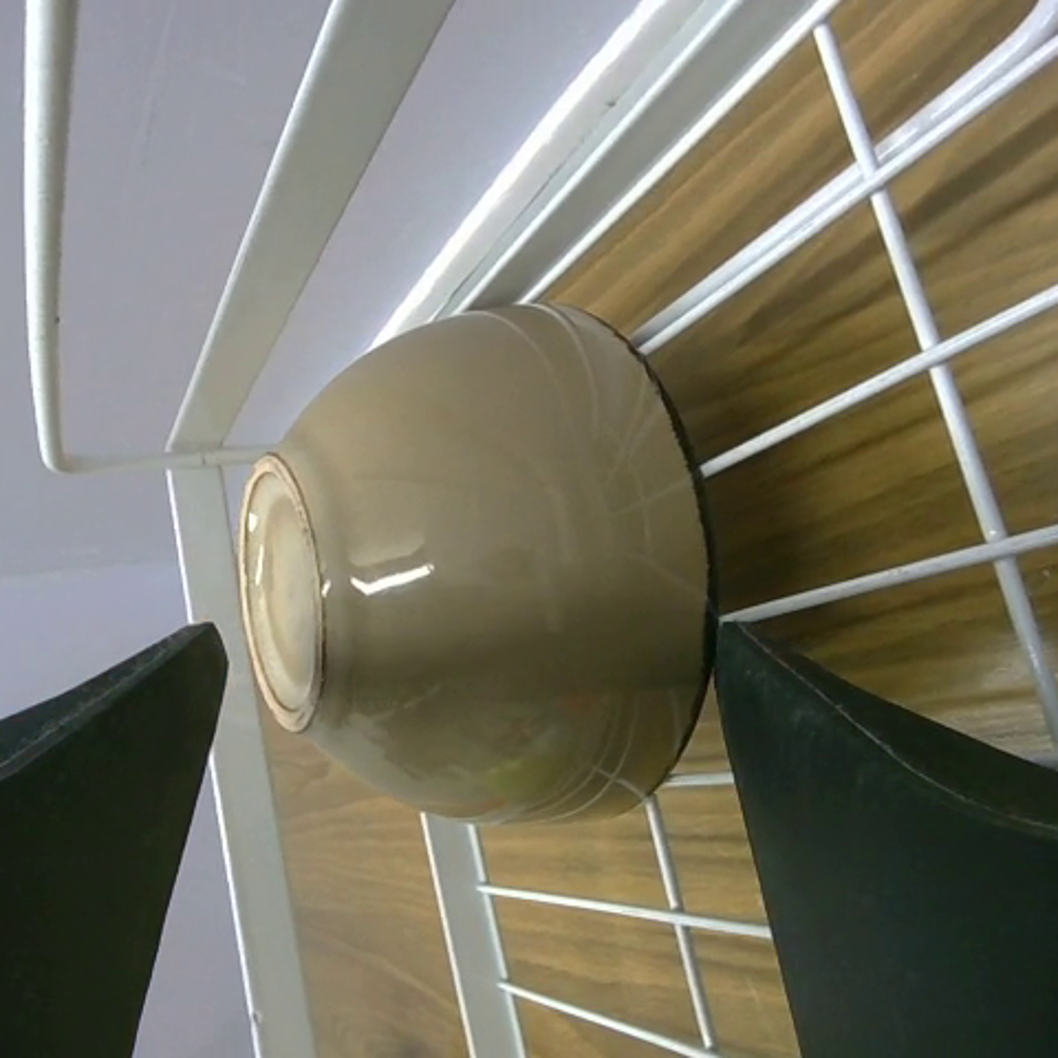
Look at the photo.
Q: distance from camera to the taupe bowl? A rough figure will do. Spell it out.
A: one hundred twenty-nine millimetres
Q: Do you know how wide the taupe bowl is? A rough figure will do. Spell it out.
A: eighty-three millimetres
